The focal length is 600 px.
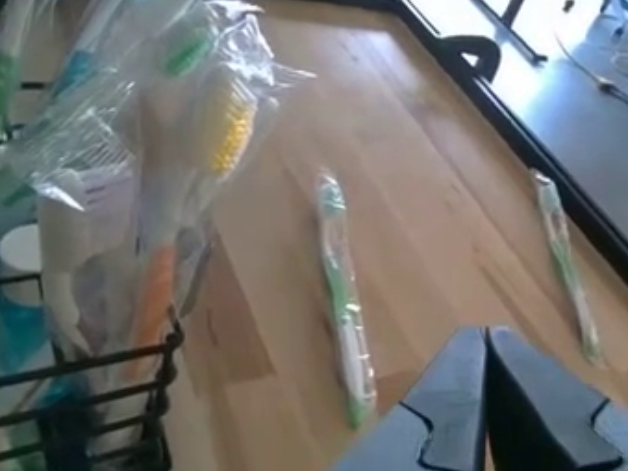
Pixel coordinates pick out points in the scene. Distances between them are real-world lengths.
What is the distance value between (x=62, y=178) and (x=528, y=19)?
3.691 metres

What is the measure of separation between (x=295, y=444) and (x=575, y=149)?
2486 millimetres

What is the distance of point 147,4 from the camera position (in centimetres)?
24.0

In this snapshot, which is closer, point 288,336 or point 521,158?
point 288,336

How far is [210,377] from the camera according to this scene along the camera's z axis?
322 millimetres

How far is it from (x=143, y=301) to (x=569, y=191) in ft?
1.421

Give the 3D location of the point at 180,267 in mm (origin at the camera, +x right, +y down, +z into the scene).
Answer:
(-41, 10, 203)

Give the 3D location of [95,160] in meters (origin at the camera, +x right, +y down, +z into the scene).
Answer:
(-0.045, -0.016, 0.138)

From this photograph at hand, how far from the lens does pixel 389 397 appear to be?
1.100 feet

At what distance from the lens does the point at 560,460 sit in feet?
0.191

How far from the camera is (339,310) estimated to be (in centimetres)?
36.2

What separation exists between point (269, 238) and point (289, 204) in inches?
1.52

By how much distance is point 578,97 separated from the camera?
286.2 centimetres

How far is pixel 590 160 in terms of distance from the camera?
2427mm

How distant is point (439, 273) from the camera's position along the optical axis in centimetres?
42.0

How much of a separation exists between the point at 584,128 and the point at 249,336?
105.78 inches

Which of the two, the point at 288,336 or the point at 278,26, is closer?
the point at 288,336

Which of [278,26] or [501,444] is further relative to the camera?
[278,26]

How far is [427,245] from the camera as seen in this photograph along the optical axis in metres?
0.438

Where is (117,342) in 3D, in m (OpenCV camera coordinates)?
(-0.061, 0.034, 0.207)

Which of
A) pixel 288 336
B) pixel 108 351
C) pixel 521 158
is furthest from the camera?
pixel 521 158

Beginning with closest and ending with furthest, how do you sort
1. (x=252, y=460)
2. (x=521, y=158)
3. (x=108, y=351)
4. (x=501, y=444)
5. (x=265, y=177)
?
(x=501, y=444) < (x=108, y=351) < (x=252, y=460) < (x=265, y=177) < (x=521, y=158)

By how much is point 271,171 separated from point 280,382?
0.178m
